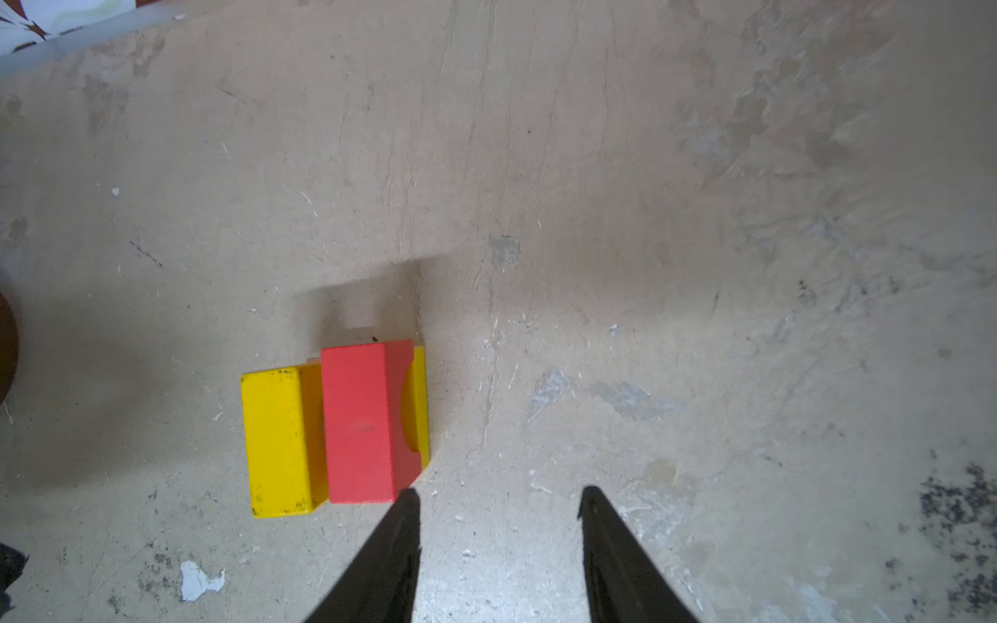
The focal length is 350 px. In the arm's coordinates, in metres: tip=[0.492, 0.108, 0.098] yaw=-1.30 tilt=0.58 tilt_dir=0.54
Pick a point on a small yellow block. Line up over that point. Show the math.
Small yellow block: at (282, 394)
Going straight down, the gripper lands at: (522, 431)
Error right in the image ≈ -0.098 m
Error up in the image ≈ 0.022 m
Image right, in the arm's axes = (cos(yaw), sin(yaw)) = (cos(-1.30), sin(-1.30)) = (0.267, -0.964)
Image up, in the arm's axes = (-sin(yaw), cos(yaw)) = (0.964, 0.267)
Move = error right × image right + error up × image up = -0.098 × (0.267, -0.964) + 0.022 × (0.964, 0.267) = (-0.005, 0.100) m
New position = tip + move = (0.492, 0.108) + (-0.005, 0.100) = (0.487, 0.208) m
Length of the move = √((-0.005)² + 0.100²) = 0.100 m
Lined up before moving (within 0.02 m)? 0.100 ≥ 0.02, so no
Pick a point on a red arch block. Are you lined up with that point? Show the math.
Red arch block: at (375, 465)
Going straight down, the gripper lands at: (522, 431)
Error right in the image ≈ -0.055 m
Error up in the image ≈ -0.004 m
Image right, in the arm's axes = (cos(yaw), sin(yaw)) = (cos(-1.30), sin(-1.30)) = (0.267, -0.964)
Image up, in the arm's axes = (-sin(yaw), cos(yaw)) = (0.964, 0.267)
Move = error right × image right + error up × image up = -0.055 × (0.267, -0.964) + (-0.004) × (0.964, 0.267) = (-0.019, 0.052) m
New position = tip + move = (0.492, 0.108) + (-0.019, 0.052) = (0.473, 0.160) m
Length of the move = √((-0.019)² + 0.052²) = 0.055 m
Lined up (within 0.02 m)? 0.055 ≥ 0.02, so no
